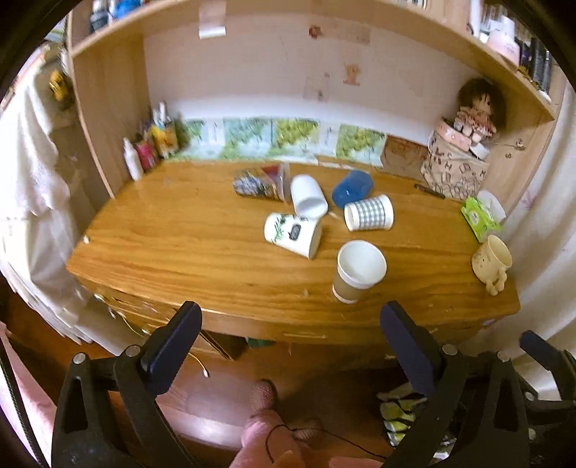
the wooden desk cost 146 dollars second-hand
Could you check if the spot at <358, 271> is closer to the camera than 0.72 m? Yes
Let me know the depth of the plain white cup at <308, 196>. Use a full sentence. The z-distance from the camera to the plain white cup at <308, 196> is 0.420 m.
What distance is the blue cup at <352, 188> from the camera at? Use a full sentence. From the look of it, the blue cup at <352, 188> is 0.452 m from the camera.
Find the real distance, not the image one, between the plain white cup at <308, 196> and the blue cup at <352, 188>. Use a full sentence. The vector from the plain white cup at <308, 196> to the blue cup at <352, 188> has a length of 0.110 m.
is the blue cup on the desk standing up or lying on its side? lying on its side
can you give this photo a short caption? paper cups scattered on a wooden desk
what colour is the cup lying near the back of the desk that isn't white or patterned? blue
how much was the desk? 146 dollars
